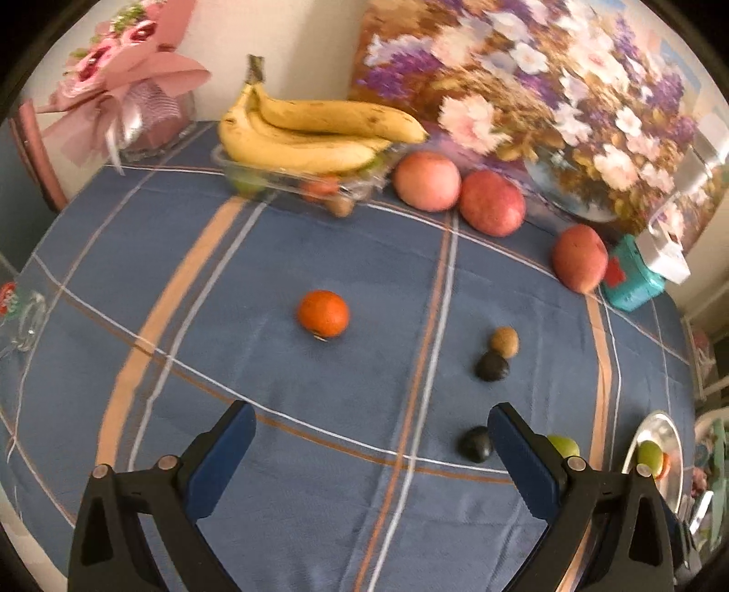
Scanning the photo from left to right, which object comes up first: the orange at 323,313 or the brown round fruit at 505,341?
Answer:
the orange
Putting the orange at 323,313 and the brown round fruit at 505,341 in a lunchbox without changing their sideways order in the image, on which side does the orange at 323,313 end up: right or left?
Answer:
left
